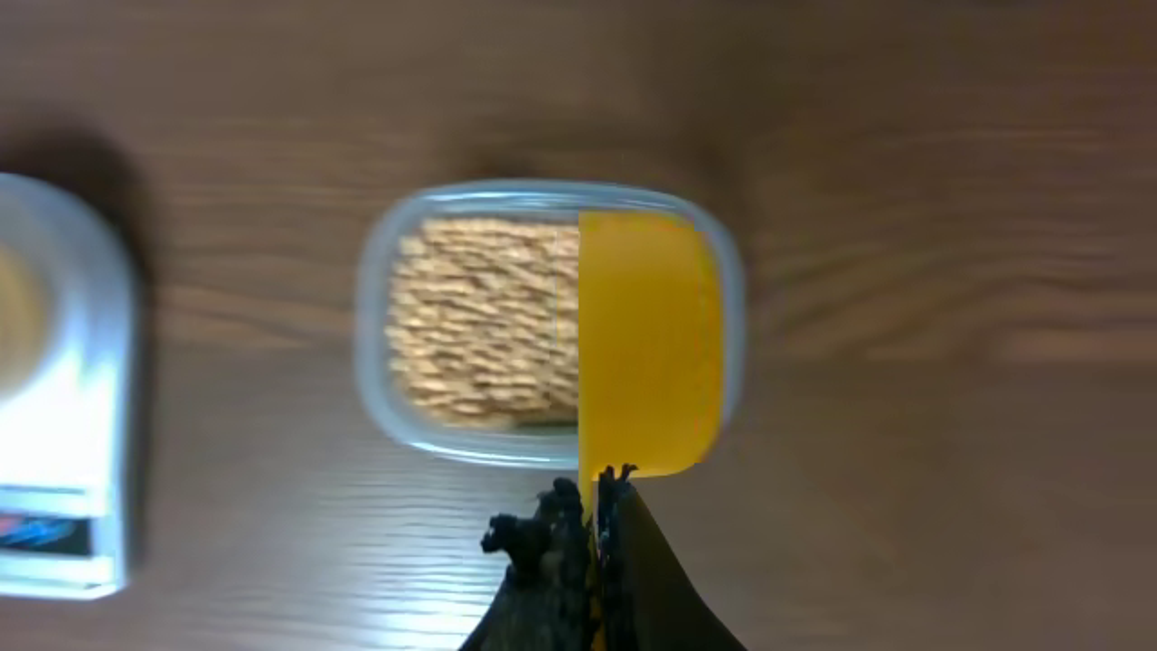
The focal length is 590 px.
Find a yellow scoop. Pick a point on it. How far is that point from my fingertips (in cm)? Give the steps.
Where the fingertips would meet: at (571, 538), depth ≈ 9.5 cm
Yellow scoop: at (653, 344), depth ≈ 12.2 cm
Forward = object depth − fingertip depth = 12.2 − 9.5 = 2.7 cm
Right of the fingertips ≈ 1.7 cm
Down from the fingertips ≈ -3.0 cm
Total distance = √(forward² + right² + down²) = √(2.7² + 1.7² + (-3.0)²) = 4.4 cm
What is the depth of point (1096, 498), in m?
0.316
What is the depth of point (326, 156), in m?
0.322
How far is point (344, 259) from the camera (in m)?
0.322
